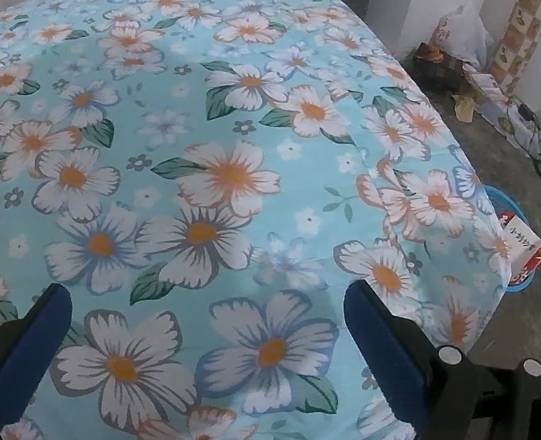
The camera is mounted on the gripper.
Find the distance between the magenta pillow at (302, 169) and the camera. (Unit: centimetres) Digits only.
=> no magenta pillow in view
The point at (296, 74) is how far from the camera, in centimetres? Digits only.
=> 30.7
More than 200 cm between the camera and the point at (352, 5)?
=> no
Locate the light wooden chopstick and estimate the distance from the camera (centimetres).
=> not in frame
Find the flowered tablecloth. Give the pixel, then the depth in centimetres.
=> (196, 184), 22.6 cm
